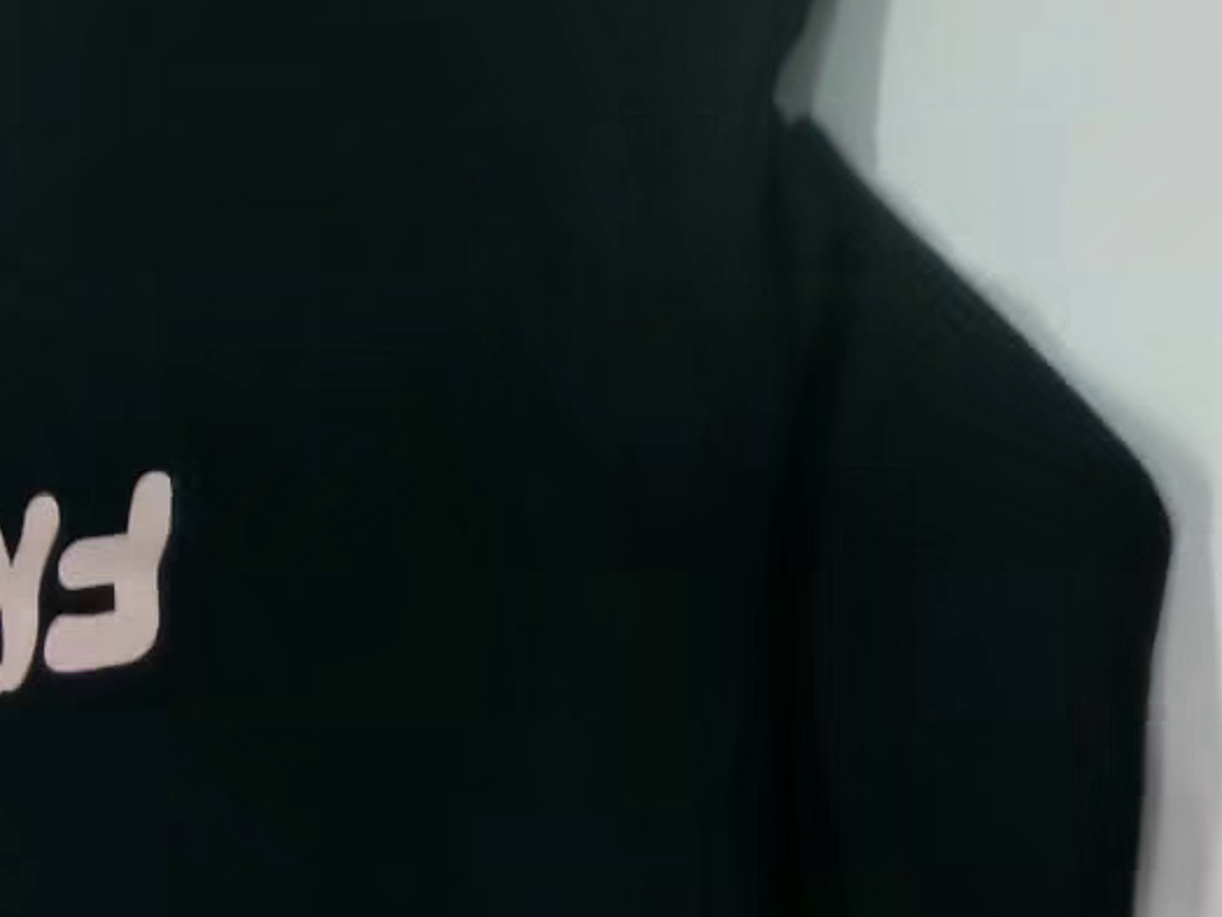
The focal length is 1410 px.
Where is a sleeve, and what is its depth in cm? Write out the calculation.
Pixel: (978, 537)
Edge pixels: (779, 534), (1169, 529)
Size in the image = sqrt((1169 - 779)^2 + (534 - 529)^2) = 390 px
True size ≈ 6.9 cm
Depth = focal length * true size / size in the image = 1410 * 6.9 / 390 = 24.9 cm
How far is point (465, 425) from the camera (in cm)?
31.1
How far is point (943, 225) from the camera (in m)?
0.278
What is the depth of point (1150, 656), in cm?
23.4
